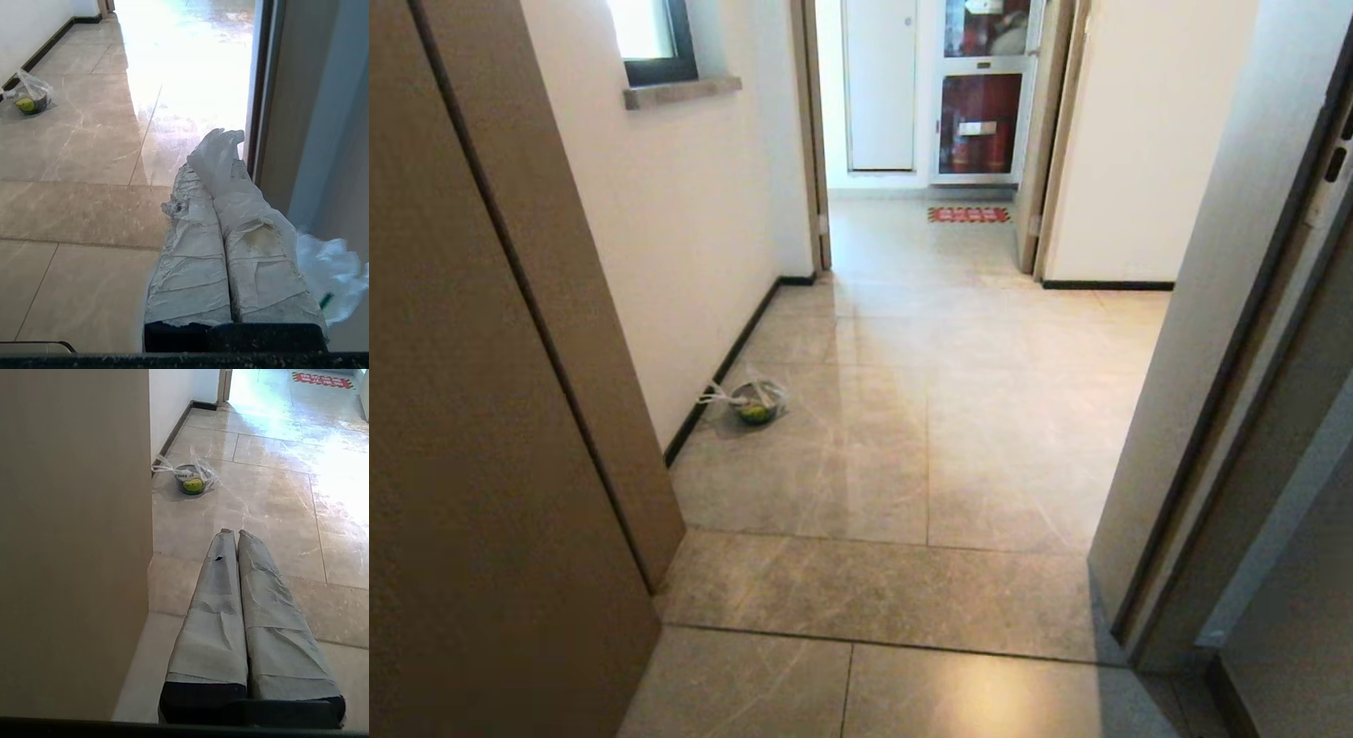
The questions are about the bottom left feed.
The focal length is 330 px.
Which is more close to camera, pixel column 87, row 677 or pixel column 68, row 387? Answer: pixel column 68, row 387
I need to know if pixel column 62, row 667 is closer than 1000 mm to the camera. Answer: yes
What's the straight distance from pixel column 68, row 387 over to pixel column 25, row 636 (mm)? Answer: 289 mm
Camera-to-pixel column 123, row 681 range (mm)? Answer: 848 mm
